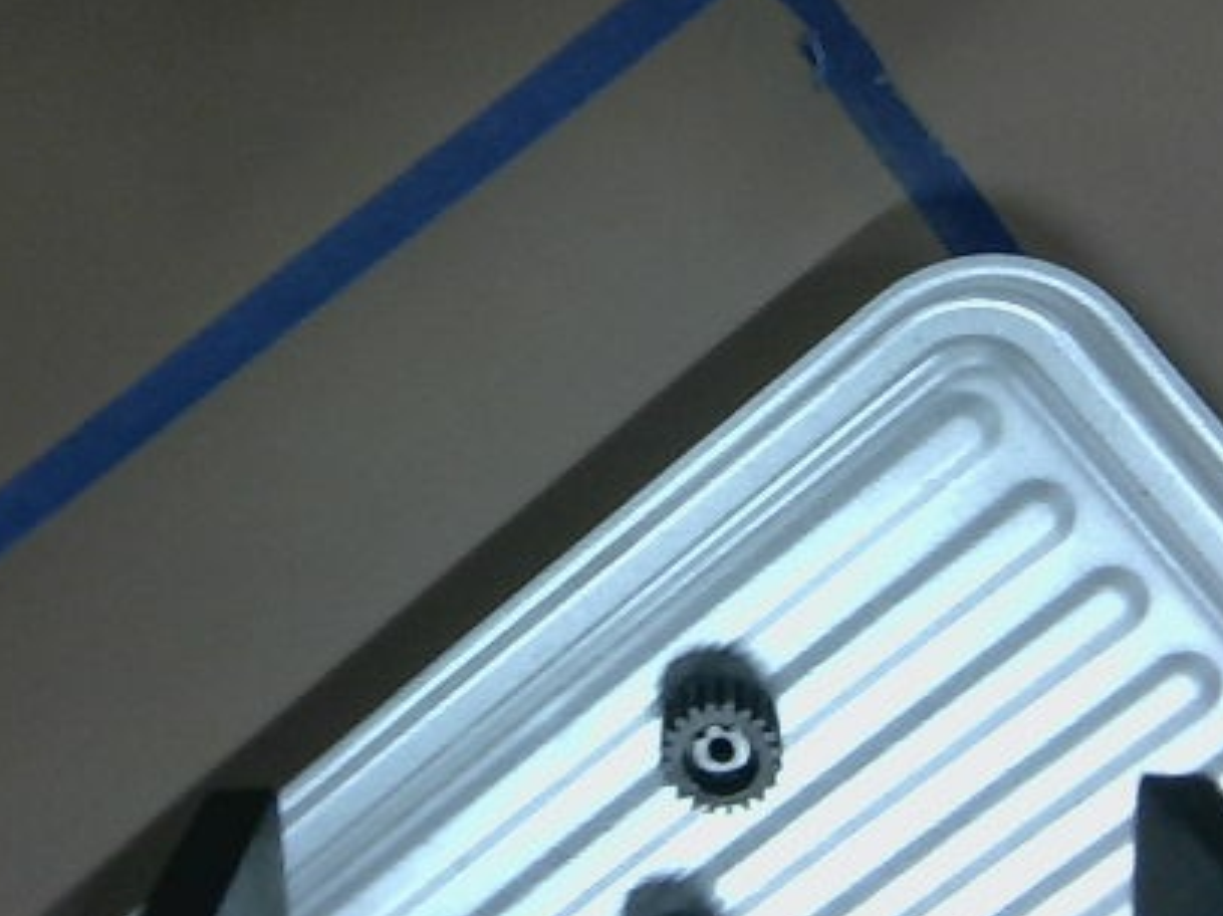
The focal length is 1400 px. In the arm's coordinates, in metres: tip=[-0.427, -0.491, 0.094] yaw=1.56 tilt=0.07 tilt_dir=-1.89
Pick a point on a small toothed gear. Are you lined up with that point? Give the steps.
Small toothed gear: at (721, 718)
Going straight down, the gripper lands at: (697, 590)
Offset right in the picture ~ 0.004 m
Offset up in the picture ~ -0.020 m
Picture right, in the arm's axes = (cos(yaw), sin(yaw)) = (cos(1.56), sin(1.56)) = (0.011, 1.000)
Picture up, in the arm's axes = (-sin(yaw), cos(yaw)) = (-1.000, 0.011)
Move = offset right * picture right + offset up * picture up = 0.004 * (0.011, 1.000) + (-0.020) * (-1.000, 0.011) = (0.020, 0.004) m
Goal = tip + move = (-0.427, -0.491) + (0.020, 0.004) = (-0.407, -0.487) m
Distance to move = sqrt(0.020**2 + 0.004**2) = 0.02040 m
Lined up (within 0.02 m)? 0.02040 >= 0.02, so no
